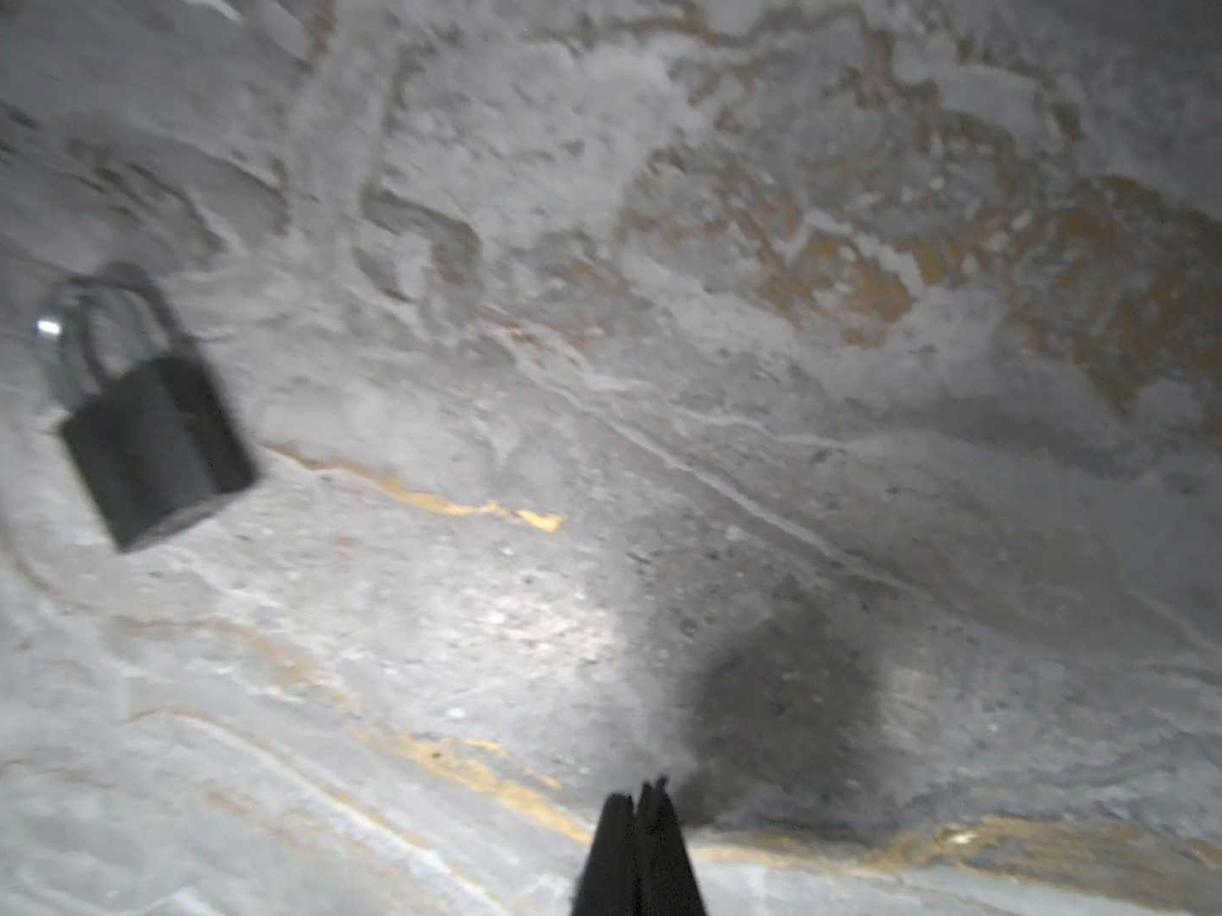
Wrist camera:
Along its longest axis, the small padlock measures 6.1 centimetres.
The distance from the camera to the small padlock comes out to 11.3 centimetres.
